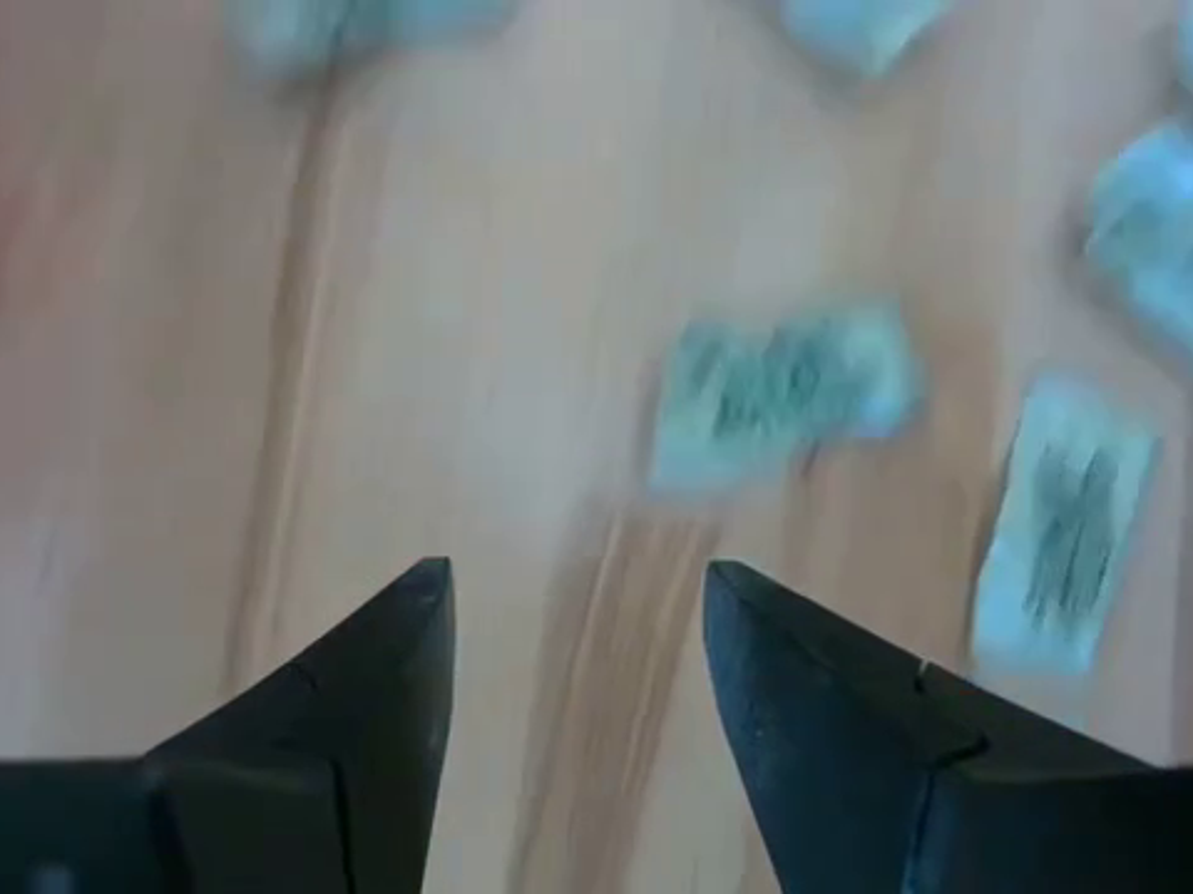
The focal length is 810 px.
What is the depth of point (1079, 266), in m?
0.17
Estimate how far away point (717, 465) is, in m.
0.16
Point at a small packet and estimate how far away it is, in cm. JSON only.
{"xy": [1079, 450], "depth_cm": 16.3}
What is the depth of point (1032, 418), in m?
0.16
